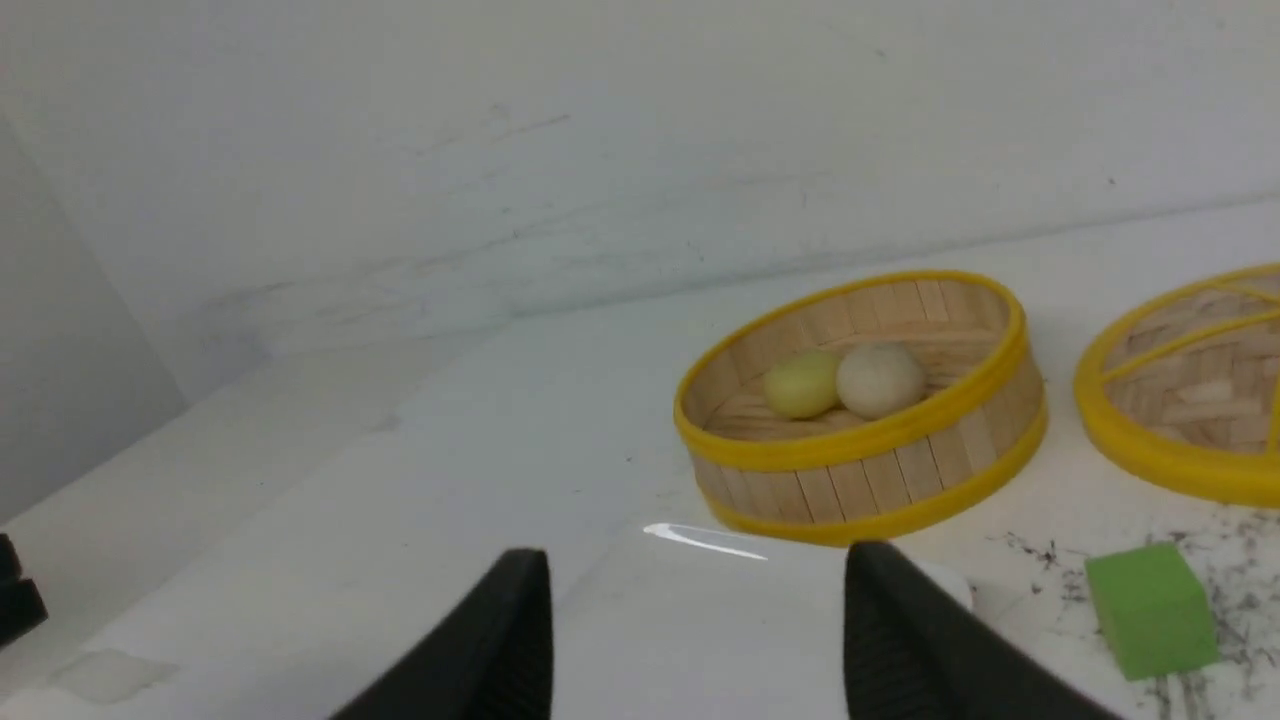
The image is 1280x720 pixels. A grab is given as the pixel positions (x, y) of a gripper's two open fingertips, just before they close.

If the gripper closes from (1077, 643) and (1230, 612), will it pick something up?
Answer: Yes

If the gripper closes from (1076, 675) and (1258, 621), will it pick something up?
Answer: Yes

